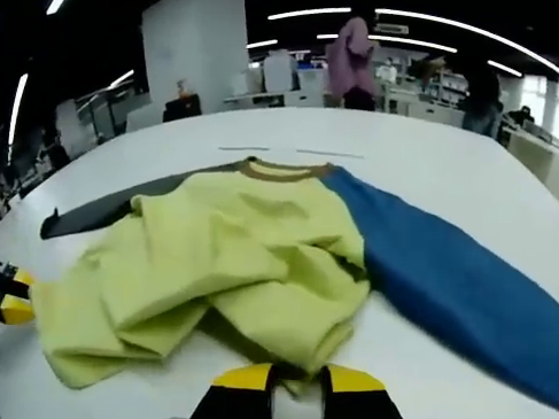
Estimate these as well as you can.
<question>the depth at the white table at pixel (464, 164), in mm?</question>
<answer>The depth of the white table at pixel (464, 164) is 356mm.</answer>
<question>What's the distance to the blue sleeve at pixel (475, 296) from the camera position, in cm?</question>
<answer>The distance from the camera to the blue sleeve at pixel (475, 296) is 11.9cm.</answer>
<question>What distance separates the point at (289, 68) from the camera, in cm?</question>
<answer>In camera coordinates, the point at (289, 68) has a depth of 212.8cm.</answer>
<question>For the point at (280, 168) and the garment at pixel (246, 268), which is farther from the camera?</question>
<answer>Of the two, the point at (280, 168) and the garment at pixel (246, 268), the farther is the point at (280, 168).</answer>
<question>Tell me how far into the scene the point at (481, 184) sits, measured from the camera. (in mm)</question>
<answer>The distance between the lens and the point at (481, 184) is 285mm.</answer>
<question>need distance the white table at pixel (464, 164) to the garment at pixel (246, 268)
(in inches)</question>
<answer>A string stretched from the white table at pixel (464, 164) to the garment at pixel (246, 268) would measure 17.4in.</answer>
